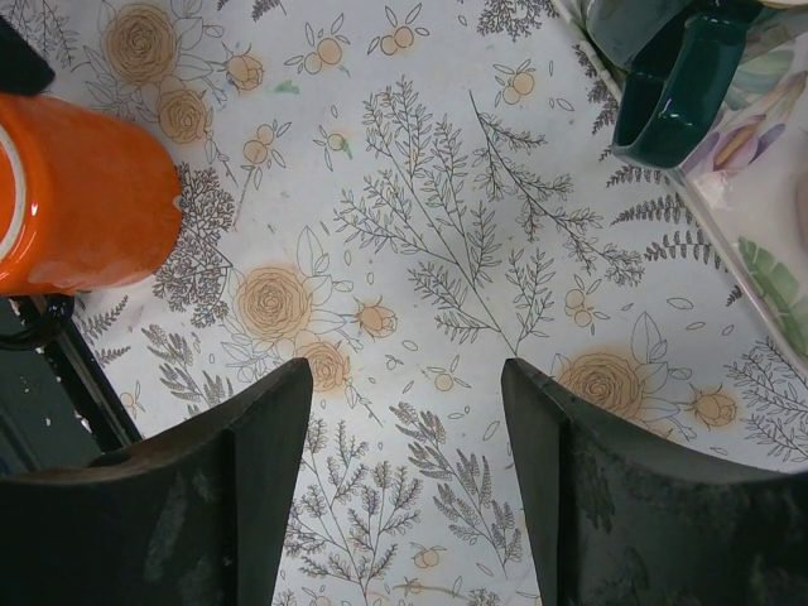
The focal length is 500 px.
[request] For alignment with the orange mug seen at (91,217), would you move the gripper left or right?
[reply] left
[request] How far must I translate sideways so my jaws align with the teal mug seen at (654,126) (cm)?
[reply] 7.0 to the right
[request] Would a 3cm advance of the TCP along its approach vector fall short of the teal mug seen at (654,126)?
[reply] yes
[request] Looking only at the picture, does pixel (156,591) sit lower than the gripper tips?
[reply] yes
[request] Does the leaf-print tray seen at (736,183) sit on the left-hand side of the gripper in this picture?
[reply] no
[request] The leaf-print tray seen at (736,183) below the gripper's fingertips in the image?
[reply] no
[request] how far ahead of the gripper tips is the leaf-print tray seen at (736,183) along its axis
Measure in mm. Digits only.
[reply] 104
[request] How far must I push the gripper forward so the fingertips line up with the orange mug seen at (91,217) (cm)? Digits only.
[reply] 7.5
